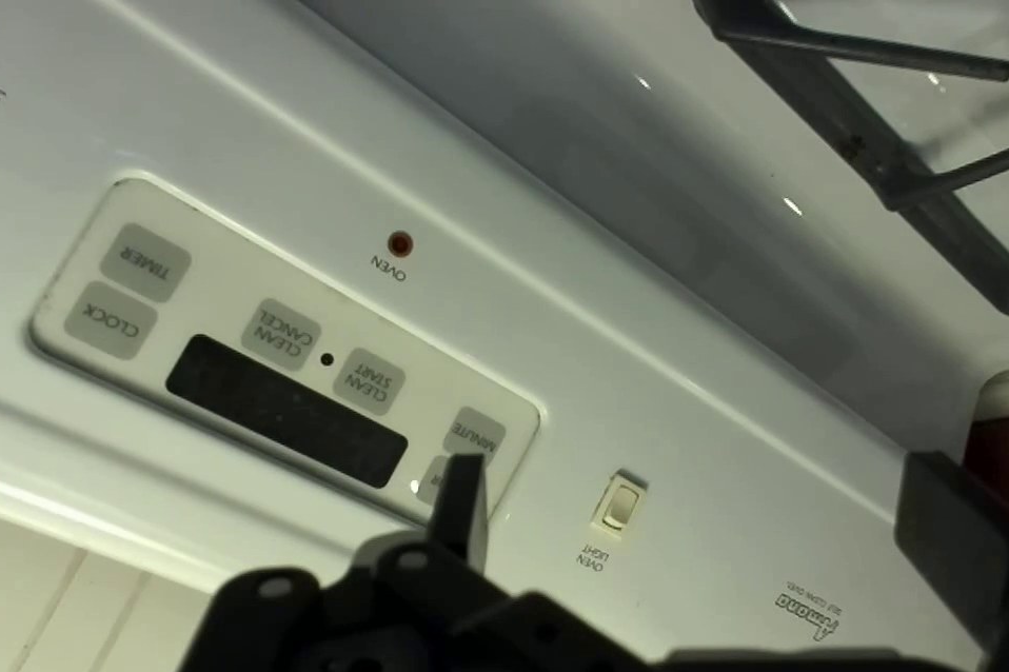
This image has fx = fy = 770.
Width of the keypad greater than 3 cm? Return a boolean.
true
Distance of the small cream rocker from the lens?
28.2 cm
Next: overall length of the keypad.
14.4 cm
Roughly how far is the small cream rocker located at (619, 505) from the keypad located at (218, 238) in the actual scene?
16.0 cm
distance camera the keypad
21.5 cm
